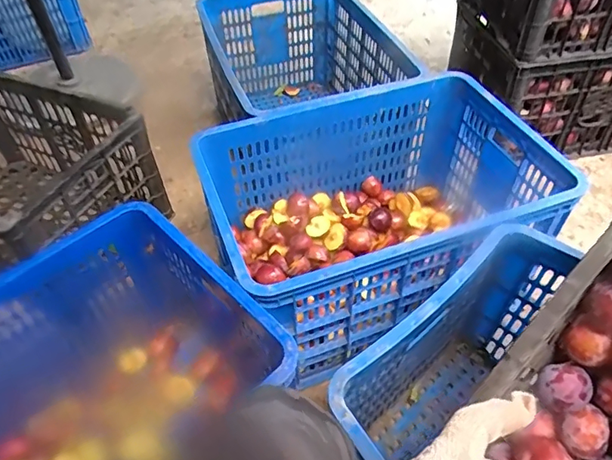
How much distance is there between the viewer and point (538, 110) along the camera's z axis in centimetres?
116.8

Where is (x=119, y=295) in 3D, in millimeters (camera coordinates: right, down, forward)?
(-307, 107, 818)

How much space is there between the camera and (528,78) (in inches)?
43.60

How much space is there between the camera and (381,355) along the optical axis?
557 millimetres

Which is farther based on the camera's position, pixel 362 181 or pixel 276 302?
pixel 362 181

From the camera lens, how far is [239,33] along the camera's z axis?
1.350 m

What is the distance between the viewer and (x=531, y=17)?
3.297 ft

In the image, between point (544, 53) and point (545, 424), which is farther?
point (544, 53)

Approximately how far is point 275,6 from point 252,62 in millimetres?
163

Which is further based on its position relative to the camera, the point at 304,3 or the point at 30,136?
the point at 304,3

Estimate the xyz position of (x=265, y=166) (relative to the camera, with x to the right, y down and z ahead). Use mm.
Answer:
(-78, -123, 957)

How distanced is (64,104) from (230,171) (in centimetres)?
38.5

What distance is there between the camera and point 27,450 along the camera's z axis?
29.13 inches

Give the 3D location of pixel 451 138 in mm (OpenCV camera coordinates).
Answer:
(323, -202, 1106)

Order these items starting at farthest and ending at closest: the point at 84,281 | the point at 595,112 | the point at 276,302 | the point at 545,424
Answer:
1. the point at 595,112
2. the point at 84,281
3. the point at 276,302
4. the point at 545,424

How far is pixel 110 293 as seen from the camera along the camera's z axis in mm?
803

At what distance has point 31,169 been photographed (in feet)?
3.945

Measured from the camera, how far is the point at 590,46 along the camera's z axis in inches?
41.97

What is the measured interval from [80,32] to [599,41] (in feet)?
5.186

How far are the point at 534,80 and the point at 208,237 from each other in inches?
32.00

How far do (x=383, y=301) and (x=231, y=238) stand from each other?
0.248 m

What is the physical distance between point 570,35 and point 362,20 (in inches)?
19.42

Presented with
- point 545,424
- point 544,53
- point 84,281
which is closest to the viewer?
point 545,424
